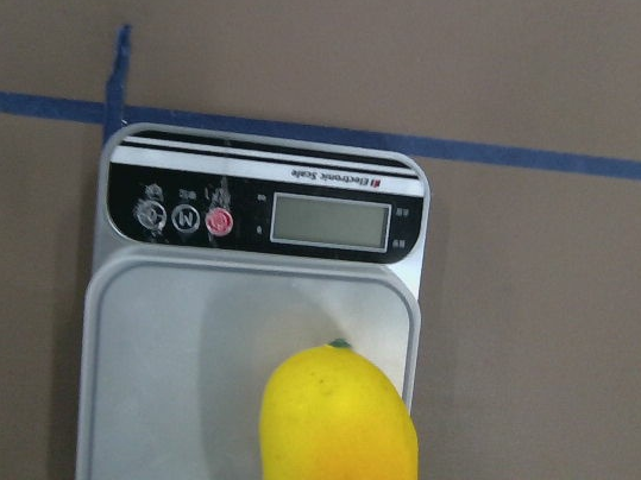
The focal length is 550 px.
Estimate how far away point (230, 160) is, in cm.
24.4
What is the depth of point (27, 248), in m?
0.258
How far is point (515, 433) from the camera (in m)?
0.295
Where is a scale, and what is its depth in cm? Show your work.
Position in the image: (247, 251)
Opposite edges: (85, 299), (418, 326)
Apparent size = √((418 - 85)² + (326 - 299)²) = 334 px
Real size ≈ 14.3 cm
Distance = focal length · real size / apparent size = 550 · 14.3 / 334 = 23.5 cm
